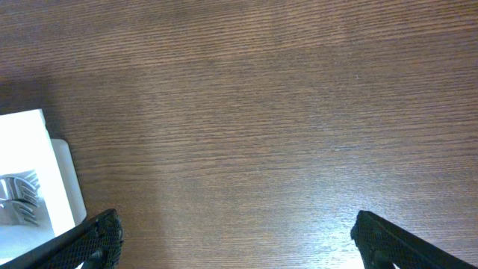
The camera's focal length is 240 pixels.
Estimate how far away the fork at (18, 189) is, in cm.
24.0
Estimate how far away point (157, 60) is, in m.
0.21
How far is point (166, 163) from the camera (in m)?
0.23
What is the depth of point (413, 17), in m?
0.19
